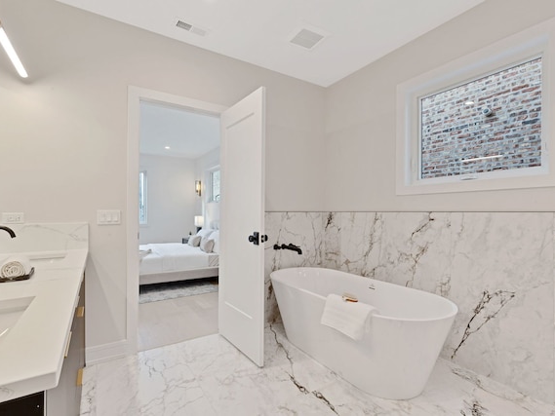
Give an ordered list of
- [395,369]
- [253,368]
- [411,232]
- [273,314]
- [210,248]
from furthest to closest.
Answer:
1. [210,248]
2. [273,314]
3. [411,232]
4. [253,368]
5. [395,369]

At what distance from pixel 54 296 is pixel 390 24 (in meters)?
2.77

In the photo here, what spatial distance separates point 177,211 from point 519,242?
22.2 feet

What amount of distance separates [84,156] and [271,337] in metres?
2.16

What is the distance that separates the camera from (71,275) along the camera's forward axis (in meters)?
1.33

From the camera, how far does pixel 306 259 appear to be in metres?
3.22

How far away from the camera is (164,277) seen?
169 inches

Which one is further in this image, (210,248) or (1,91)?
(210,248)

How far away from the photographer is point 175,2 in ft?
6.85

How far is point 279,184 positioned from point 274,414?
6.59ft

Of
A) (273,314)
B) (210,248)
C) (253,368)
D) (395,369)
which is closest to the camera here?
(395,369)

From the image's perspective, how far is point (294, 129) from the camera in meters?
3.21

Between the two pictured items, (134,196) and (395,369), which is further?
(134,196)

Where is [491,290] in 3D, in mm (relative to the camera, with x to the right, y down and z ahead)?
(1469, 571, 2043)

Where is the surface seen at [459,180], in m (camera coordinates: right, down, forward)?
(1.41, -0.21, 2.29)

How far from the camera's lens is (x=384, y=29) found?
94.7 inches

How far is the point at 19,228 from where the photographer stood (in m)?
1.95

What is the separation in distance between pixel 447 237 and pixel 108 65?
9.65 feet

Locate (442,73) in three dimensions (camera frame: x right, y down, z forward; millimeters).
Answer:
(1311, -1070, 2357)

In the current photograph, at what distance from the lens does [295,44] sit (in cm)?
260

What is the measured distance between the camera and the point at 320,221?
132 inches

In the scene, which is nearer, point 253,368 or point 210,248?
point 253,368

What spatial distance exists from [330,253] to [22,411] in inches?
118
